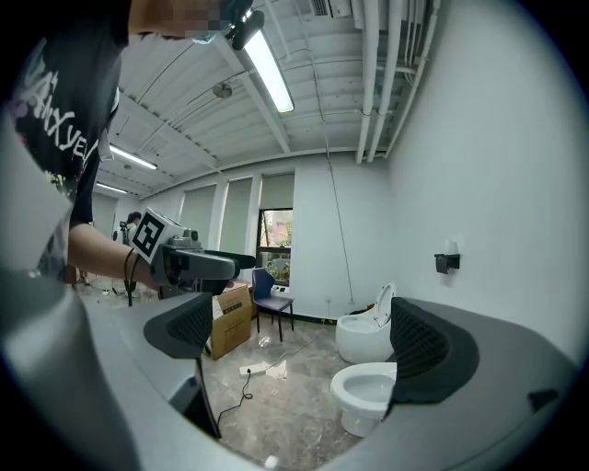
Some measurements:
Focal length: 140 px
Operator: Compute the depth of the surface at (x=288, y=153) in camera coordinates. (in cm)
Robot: ~227.1 cm
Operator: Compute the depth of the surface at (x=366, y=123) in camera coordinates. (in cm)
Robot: ~125.2 cm
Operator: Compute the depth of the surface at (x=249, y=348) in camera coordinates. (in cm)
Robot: ~121.7 cm
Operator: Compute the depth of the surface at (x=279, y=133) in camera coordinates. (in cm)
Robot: ~182.1 cm
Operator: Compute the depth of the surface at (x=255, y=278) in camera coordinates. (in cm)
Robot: ~172.7 cm
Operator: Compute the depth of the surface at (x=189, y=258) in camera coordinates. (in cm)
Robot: ~15.3 cm
